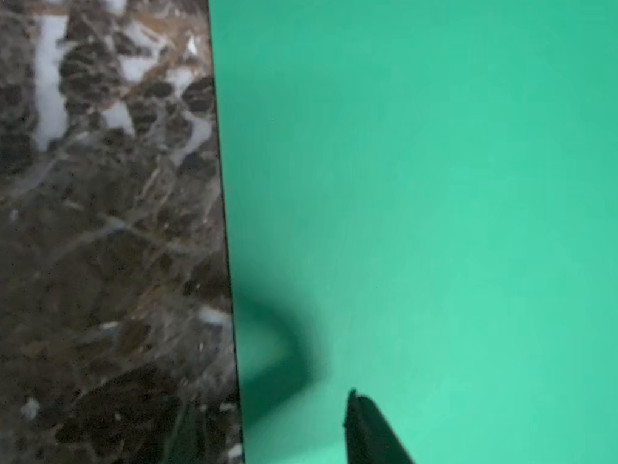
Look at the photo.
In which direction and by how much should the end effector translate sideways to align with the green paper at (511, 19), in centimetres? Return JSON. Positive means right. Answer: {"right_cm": 6.9}
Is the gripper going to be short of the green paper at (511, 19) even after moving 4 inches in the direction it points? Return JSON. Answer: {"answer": false}
